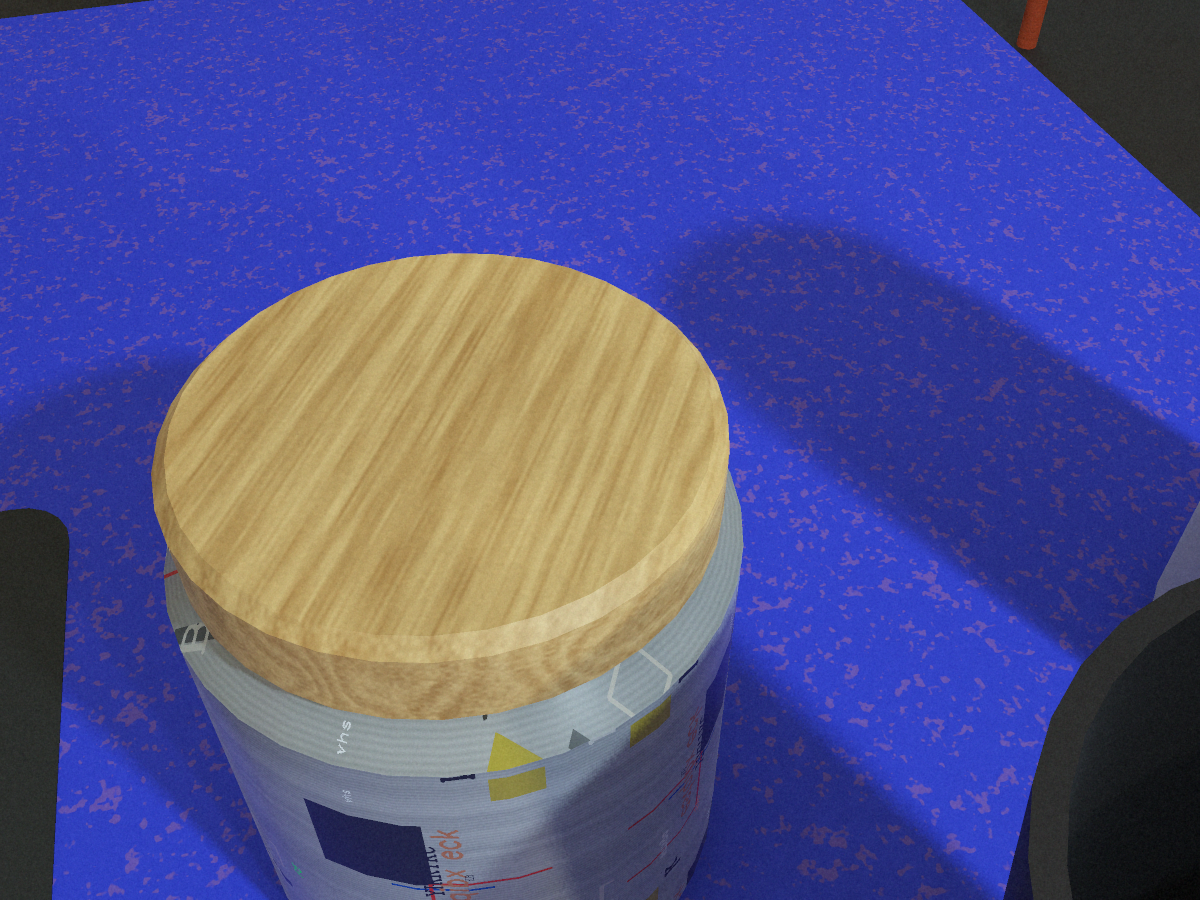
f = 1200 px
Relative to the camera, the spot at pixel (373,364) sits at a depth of 15.7 centimeters.
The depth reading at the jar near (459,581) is 13.2 centimeters.
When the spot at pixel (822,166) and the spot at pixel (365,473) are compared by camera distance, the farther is the spot at pixel (822,166).
